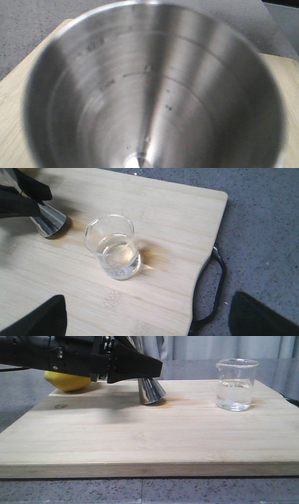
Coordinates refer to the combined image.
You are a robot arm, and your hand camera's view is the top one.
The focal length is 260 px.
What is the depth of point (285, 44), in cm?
37.8
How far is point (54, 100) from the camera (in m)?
0.080
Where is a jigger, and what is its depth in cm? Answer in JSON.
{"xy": [150, 107], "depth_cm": 11.4}
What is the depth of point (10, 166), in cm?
15.1
